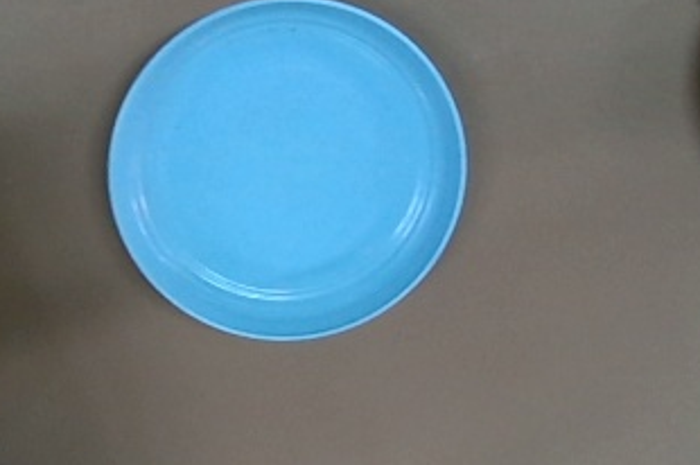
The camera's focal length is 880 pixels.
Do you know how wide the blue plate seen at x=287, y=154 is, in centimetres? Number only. 19.6
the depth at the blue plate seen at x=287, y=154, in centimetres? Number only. 49.6
